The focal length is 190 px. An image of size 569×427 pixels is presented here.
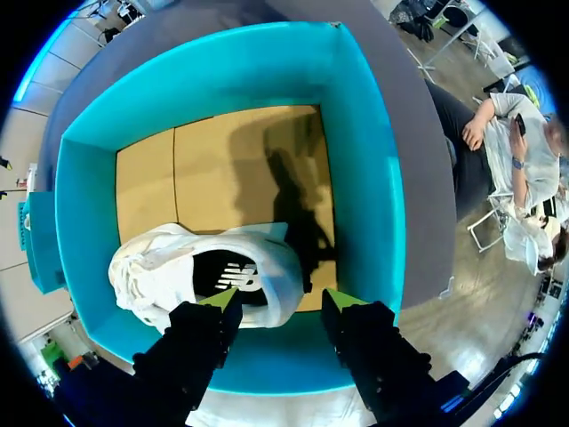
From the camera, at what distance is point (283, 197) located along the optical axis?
22.8 centimetres

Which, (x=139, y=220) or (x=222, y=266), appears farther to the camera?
(x=139, y=220)

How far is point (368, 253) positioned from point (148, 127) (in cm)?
31.6

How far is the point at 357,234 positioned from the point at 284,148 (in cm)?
13.9

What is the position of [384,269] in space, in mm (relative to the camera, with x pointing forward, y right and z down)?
(107, 67, 34)

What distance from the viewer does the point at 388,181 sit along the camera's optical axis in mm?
94

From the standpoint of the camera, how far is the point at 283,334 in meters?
0.18

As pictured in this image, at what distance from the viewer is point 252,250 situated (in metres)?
0.14

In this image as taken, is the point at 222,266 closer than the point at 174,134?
Yes

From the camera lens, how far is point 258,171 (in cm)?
22.8

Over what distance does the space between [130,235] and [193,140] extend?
18.9 cm

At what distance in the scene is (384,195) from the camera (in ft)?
0.33

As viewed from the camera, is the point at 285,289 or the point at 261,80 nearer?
the point at 285,289

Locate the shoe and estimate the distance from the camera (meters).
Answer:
(168,267), 0.136 meters

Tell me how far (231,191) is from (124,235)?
21.7 centimetres

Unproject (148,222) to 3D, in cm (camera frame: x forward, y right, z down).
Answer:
(23.6, -20.5, 0.7)

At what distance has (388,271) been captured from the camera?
10.3 cm

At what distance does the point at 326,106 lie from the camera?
0.613 feet
